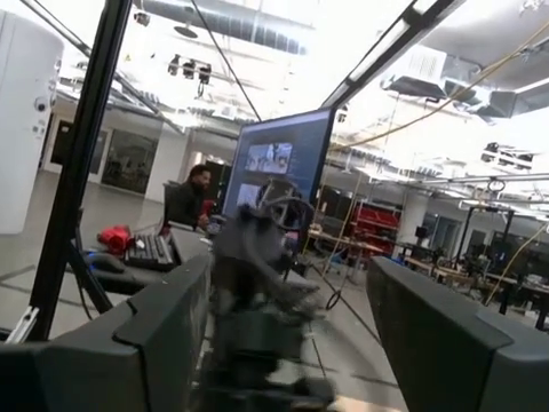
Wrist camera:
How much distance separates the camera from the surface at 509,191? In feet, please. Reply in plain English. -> Its depth is about 17.7ft.
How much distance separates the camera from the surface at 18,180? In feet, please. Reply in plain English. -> Its depth is about 12.0ft.
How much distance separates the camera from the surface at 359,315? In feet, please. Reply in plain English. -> Its depth is about 15.6ft.
